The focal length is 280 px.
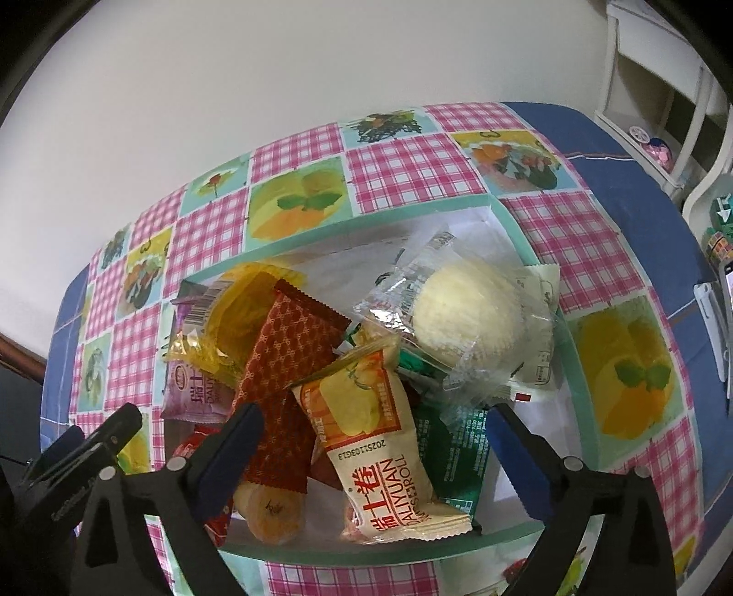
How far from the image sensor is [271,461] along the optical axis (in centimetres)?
13.2

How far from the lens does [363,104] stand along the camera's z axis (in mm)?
298

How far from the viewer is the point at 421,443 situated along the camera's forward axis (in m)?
0.13

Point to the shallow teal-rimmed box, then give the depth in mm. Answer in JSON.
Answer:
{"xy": [522, 238], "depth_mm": 174}

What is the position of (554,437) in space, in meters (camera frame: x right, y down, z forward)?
(0.116, 0.072, 0.140)

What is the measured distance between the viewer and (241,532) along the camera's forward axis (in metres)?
0.15

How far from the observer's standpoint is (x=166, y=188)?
0.33 metres

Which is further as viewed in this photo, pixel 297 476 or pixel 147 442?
pixel 147 442

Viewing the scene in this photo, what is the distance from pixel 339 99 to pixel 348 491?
1.353 feet

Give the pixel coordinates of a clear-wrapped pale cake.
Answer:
(463, 312)

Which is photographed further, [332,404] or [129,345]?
[129,345]

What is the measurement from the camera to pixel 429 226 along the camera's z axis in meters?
0.22

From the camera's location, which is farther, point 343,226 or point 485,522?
point 343,226

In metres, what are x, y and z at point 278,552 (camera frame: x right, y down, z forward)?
(-0.060, 0.148, 0.130)

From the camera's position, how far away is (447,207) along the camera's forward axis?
8.04 inches

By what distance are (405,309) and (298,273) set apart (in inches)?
4.58

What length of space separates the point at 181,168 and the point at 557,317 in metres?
0.49

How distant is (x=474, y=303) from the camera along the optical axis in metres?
0.12

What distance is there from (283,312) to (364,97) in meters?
0.33
